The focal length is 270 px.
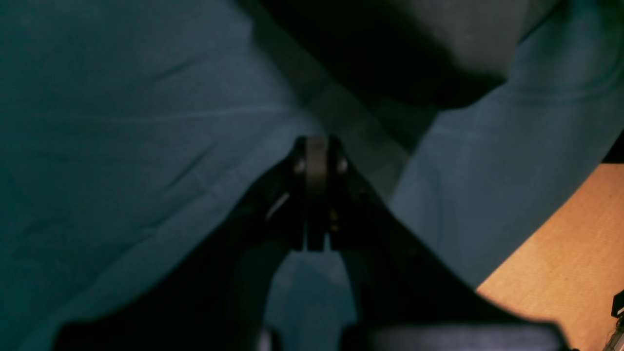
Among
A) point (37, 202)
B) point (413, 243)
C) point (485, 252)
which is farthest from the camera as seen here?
point (485, 252)

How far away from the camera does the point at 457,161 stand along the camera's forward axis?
0.17m

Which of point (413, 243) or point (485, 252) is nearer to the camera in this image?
point (413, 243)

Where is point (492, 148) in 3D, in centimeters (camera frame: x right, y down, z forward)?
(11.4, -2.0, 17.3)

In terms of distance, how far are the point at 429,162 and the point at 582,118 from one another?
121 mm

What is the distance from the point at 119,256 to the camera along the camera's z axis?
14.2 centimetres

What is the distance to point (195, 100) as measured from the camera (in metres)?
0.14

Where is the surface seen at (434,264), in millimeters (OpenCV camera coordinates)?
(27, 20, 60)

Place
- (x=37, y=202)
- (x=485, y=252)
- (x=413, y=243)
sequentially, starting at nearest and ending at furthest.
1. (x=413, y=243)
2. (x=37, y=202)
3. (x=485, y=252)

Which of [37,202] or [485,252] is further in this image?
[485,252]

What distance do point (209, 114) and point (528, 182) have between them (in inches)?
8.20

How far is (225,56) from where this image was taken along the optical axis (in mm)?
146

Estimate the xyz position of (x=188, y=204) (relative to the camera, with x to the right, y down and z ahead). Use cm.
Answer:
(-7.1, 1.5, 14.6)

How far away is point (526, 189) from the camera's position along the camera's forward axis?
0.18m

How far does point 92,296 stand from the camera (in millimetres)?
141

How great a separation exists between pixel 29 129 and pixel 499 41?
228 millimetres

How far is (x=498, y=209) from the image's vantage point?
0.17m

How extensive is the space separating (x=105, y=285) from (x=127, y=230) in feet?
0.11

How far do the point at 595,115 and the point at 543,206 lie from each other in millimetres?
76

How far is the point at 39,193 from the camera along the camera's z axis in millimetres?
135

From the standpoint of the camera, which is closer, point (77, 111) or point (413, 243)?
point (413, 243)

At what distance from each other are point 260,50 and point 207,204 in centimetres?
9.1

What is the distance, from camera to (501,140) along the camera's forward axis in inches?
6.83
